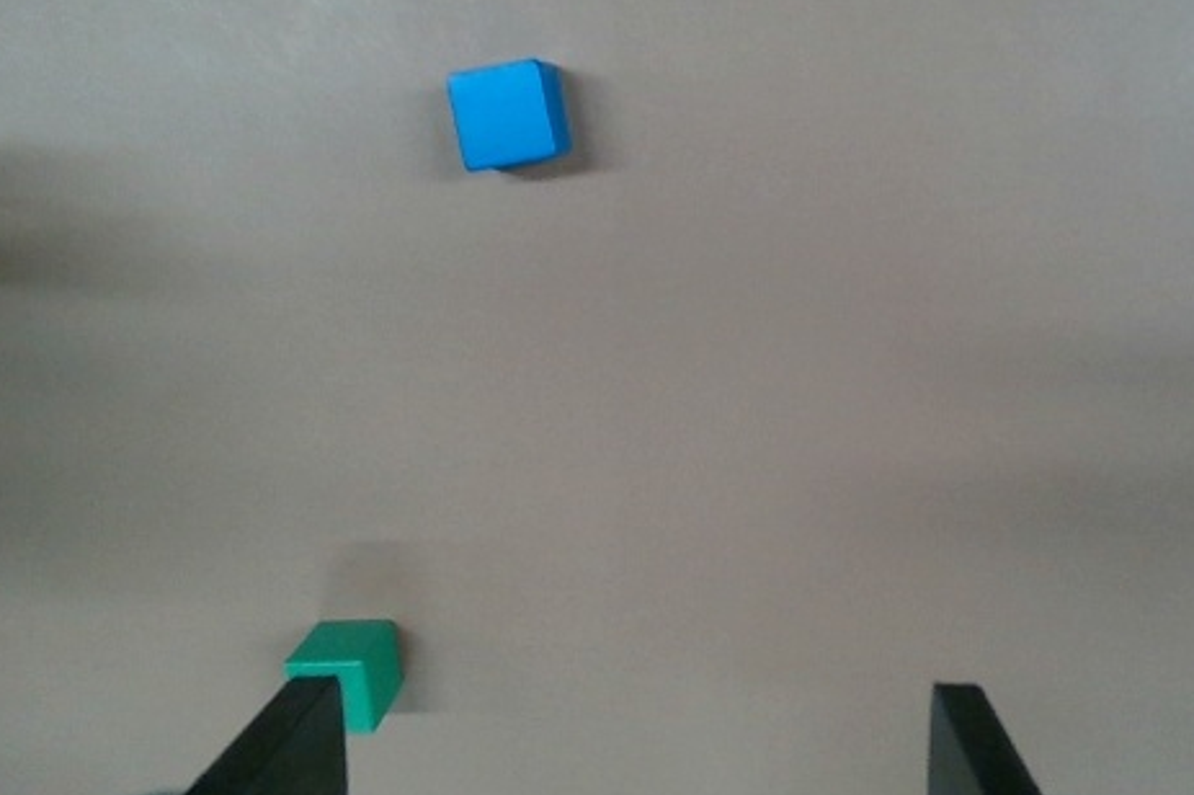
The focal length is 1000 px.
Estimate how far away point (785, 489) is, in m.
0.594
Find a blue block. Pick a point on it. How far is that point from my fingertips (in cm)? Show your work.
Where the fingertips would meet: pixel (647, 708), depth ≈ 16.4 cm
Blue block: pixel (509, 107), depth ≈ 50.6 cm
Forward = object depth - fingertip depth = 50.6 - 16.4 = 34.2 cm
Right of the fingertips ≈ -9.3 cm
Down from the fingertips ≈ -18.0 cm
Distance = √(forward² + right² + down²) = √(34.2² + (-9.3)² + (-18.0)²) = 39.8 cm
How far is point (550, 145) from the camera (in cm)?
51.0
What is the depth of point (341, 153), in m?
0.559
